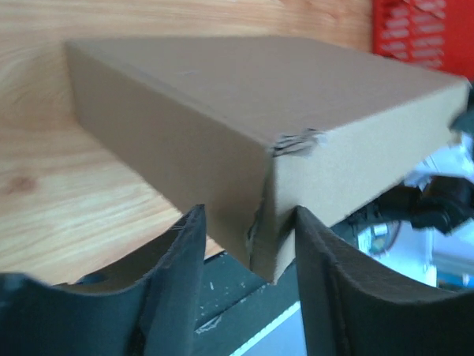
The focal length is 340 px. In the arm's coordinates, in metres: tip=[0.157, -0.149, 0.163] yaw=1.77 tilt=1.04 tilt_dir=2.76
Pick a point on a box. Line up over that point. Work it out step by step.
Box: pixel (266, 88)
Going straight down, the gripper lands at: (248, 209)
Gap right in the picture: about 0.036 m
Gap up in the picture: about 0.059 m
Picture right, in the arm's axes = (cos(yaw), sin(yaw)) = (cos(1.77), sin(1.77)) = (-0.198, 0.980)
Picture up, in the arm's axes = (-sin(yaw), cos(yaw)) = (-0.980, -0.198)
Move = gap right * picture right + gap up * picture up = 0.036 * (-0.198, 0.980) + 0.059 * (-0.980, -0.198) = (-0.065, 0.024) m
New position = tip + move = (0.157, -0.149) + (-0.065, 0.024) = (0.092, -0.125) m
Distance to move = sqrt((-0.065)^2 + 0.024^2) = 0.069 m
Lined up already (within 0.02 m)? 0.069 >= 0.02, so no
